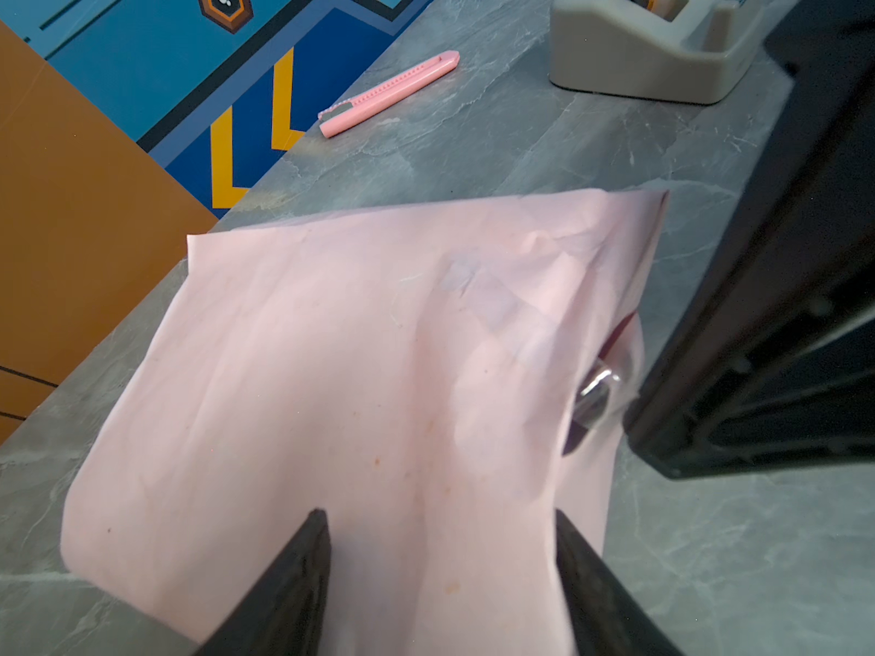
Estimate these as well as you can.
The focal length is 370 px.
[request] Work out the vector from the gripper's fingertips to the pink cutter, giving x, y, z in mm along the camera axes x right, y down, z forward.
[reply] (-76, -233, 247)
